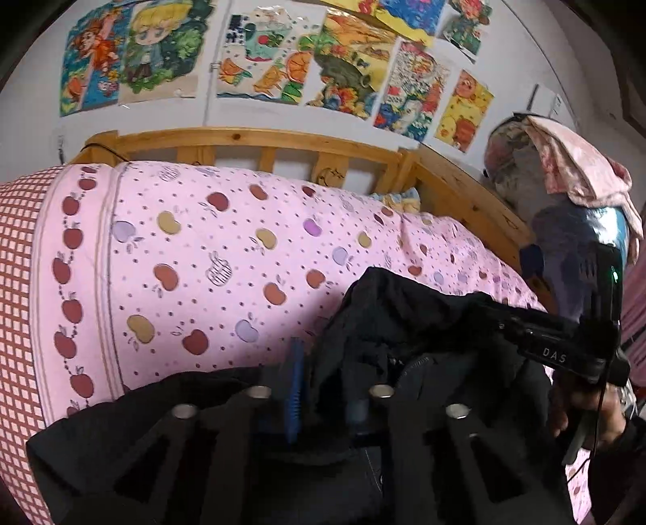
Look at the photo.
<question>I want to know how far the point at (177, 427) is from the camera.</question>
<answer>Its depth is about 56 millimeters.</answer>
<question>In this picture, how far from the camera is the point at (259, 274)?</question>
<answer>181 millimeters, roughly.</answer>
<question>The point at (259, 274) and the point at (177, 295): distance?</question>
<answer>The distance is about 63 millimeters.</answer>
